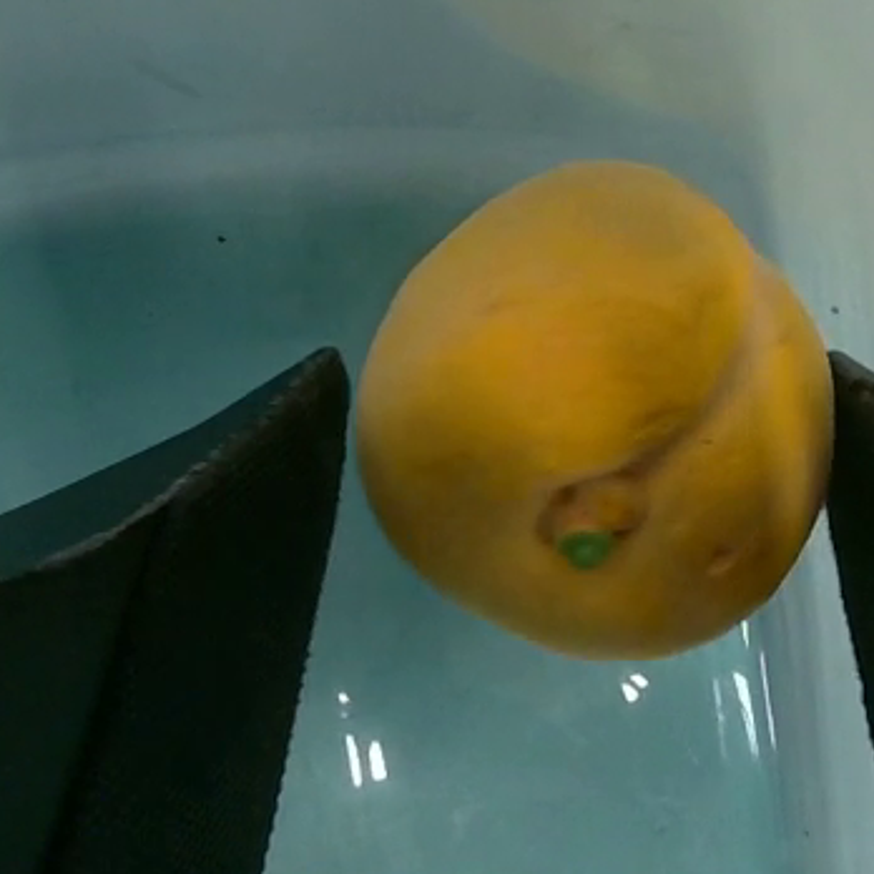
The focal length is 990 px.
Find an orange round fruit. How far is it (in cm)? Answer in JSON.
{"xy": [593, 395], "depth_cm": 11.2}
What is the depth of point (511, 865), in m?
0.18
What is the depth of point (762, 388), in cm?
11.9
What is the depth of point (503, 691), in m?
0.18
